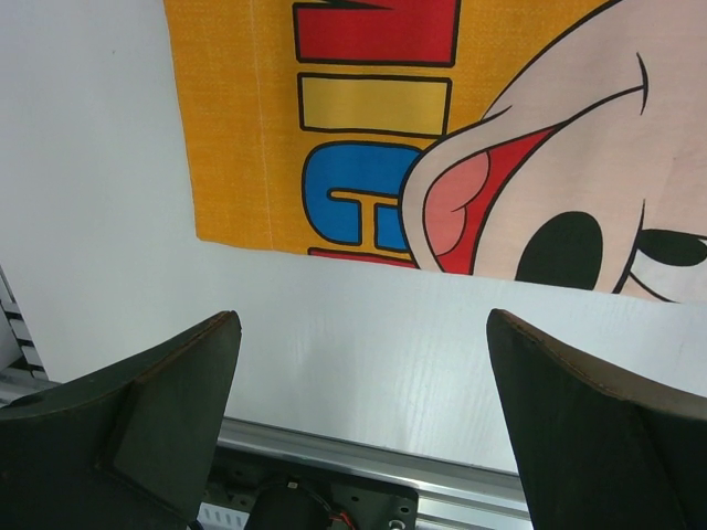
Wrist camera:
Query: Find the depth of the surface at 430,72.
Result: 196mm
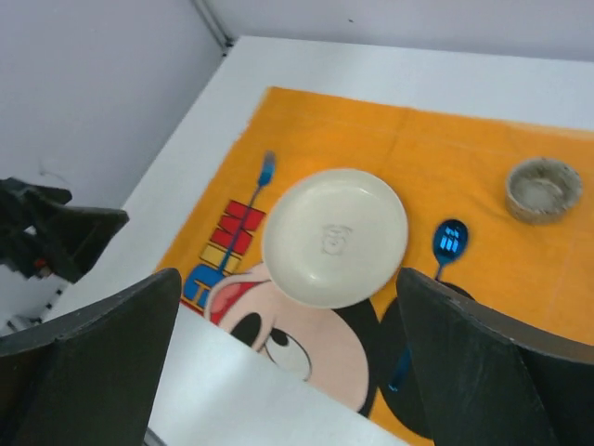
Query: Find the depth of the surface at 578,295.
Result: 373mm
